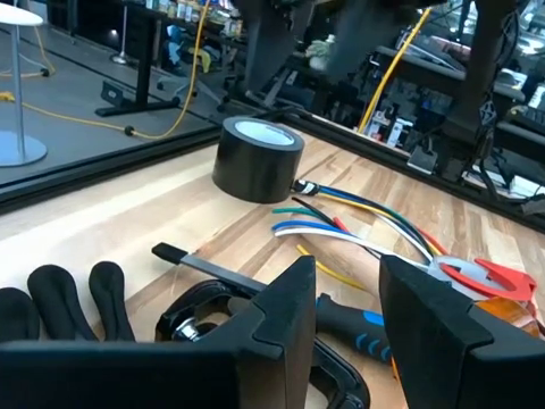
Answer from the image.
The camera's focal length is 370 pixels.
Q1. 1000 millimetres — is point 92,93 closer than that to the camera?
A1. no

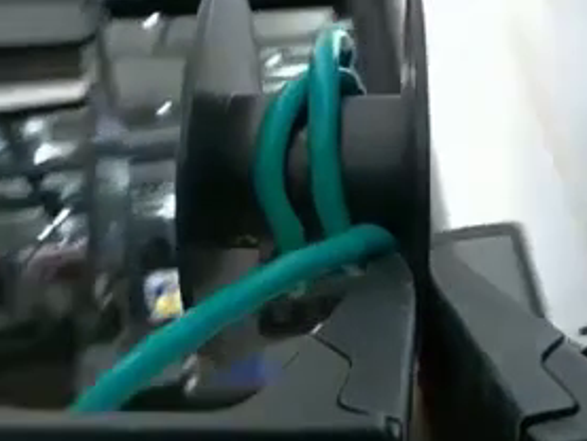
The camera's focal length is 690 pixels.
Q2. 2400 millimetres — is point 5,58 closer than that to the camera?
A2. no

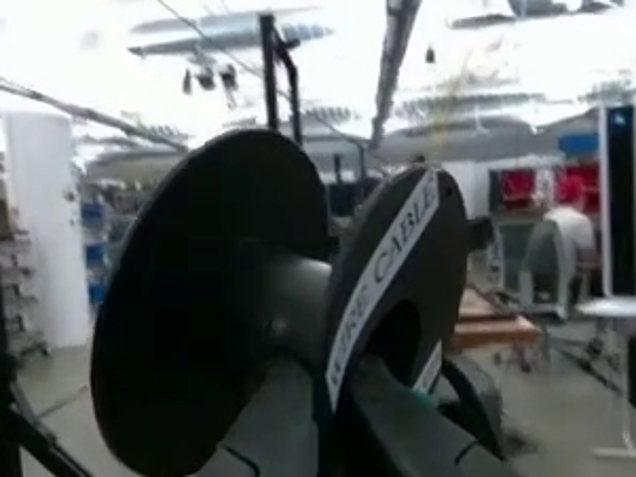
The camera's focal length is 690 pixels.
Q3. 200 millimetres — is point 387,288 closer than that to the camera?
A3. yes

